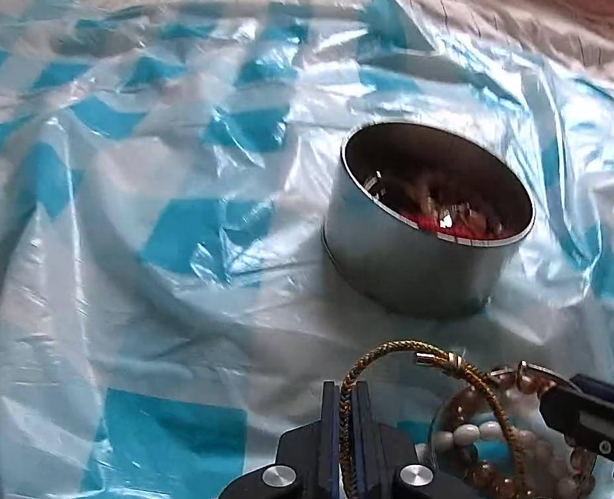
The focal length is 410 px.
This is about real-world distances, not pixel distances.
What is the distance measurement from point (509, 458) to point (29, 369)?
0.176 meters

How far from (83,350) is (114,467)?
4.7cm

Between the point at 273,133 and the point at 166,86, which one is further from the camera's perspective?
the point at 166,86

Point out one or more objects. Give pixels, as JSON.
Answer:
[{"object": "braided gold cord bracelet", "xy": [406, 354]}]

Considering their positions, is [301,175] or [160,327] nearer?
[160,327]

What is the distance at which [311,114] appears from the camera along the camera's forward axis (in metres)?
0.281

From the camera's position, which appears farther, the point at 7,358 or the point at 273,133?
the point at 273,133

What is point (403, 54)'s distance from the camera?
1.282ft

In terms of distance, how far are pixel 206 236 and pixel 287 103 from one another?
0.483 ft

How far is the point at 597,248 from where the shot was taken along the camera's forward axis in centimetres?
19.6

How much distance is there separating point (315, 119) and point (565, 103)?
30.4cm

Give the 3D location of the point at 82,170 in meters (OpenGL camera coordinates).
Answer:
(-0.123, 0.046, -0.200)

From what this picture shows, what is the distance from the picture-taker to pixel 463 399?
0.463 ft

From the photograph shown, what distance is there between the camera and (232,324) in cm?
15.4

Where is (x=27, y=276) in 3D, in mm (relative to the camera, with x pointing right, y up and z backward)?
(-111, -8, -135)

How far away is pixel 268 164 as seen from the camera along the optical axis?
0.774 feet

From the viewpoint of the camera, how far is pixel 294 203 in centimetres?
21.4

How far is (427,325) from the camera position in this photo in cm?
17.6
